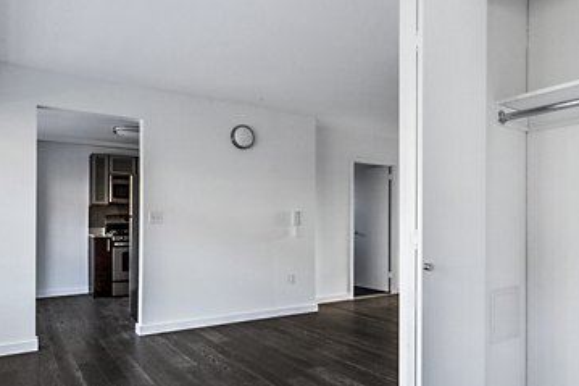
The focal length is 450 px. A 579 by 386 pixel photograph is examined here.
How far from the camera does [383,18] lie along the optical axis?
9.75 feet

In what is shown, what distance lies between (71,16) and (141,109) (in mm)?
1570

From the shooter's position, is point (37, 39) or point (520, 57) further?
point (37, 39)

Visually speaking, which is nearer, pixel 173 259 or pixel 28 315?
pixel 28 315

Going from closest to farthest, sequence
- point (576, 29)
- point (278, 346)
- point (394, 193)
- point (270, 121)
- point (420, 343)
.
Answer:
point (420, 343), point (576, 29), point (278, 346), point (270, 121), point (394, 193)

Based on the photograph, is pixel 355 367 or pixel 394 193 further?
pixel 394 193

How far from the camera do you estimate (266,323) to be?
16.1 ft

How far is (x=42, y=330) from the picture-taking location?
4736 millimetres

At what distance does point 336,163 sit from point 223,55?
3.00 metres

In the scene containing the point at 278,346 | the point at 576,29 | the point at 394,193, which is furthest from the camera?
the point at 394,193

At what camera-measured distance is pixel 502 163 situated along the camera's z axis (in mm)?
2084

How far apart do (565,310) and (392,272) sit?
491 centimetres

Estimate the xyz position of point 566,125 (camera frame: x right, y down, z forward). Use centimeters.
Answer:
(132, -32, 204)

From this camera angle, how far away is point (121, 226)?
716cm

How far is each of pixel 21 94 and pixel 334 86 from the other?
108 inches

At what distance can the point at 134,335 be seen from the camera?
177 inches

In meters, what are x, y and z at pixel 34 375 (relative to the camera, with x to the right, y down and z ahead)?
(-1.85, 1.34, 3.38)

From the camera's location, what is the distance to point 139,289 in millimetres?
4472

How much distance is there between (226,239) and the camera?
5.01 m

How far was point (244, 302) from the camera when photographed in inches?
200

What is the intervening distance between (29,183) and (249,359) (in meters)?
2.39

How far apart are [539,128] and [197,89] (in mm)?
3365

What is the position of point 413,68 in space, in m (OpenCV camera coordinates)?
(0.57, -0.56, 2.03)
